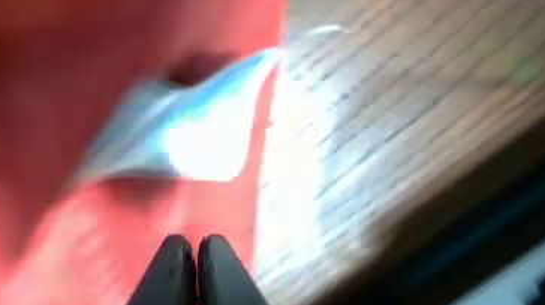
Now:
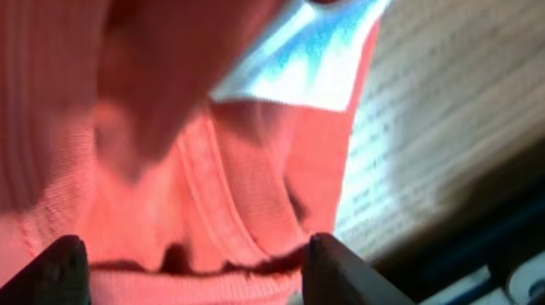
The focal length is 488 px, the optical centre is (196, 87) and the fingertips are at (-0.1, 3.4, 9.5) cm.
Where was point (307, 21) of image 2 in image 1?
[171, 101]
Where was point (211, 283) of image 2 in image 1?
out of view
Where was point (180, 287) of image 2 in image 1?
out of view
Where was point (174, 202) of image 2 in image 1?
[61, 283]
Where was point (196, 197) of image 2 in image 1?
[85, 275]
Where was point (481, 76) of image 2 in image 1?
[397, 117]
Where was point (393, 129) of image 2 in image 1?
[311, 175]
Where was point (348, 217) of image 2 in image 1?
[271, 267]
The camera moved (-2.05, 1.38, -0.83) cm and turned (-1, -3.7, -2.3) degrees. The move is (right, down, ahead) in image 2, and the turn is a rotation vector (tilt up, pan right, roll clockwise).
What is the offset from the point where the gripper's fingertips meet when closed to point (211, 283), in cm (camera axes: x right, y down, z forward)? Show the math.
In image 1: out of view, so can't triangulate
Depth by eye ≈ 14.0 cm
Right of the camera = (x - centre x) · depth / focal length = (211 - 196) · 14.0 / 488 = 0.4 cm
Down from the camera = (y - centre y) · depth / focal length = (283 - 87) · 14.0 / 488 = 5.6 cm
Offset = (right, down, depth) - fingertips = (0.4, 5.6, 14.0) - (-0.1, 3.4, 9.5) = (0.5, 2.2, 4.5) cm
Between the fingers? no
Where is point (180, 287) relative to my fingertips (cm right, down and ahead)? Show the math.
In image 1: out of view, so can't triangulate
Depth by eye ≈ 13.9 cm
Right of the camera = (x - centre x) · depth / focal length = (180 - 196) · 13.9 / 488 = -0.5 cm
Down from the camera = (y - centre y) · depth / focal length = (287 - 87) · 13.9 / 488 = 5.7 cm
Offset = (right, down, depth) - fingertips = (-0.5, 5.7, 13.9) - (-0.1, 3.4, 9.5) = (-0.4, 2.3, 4.4) cm
Between the fingers? no
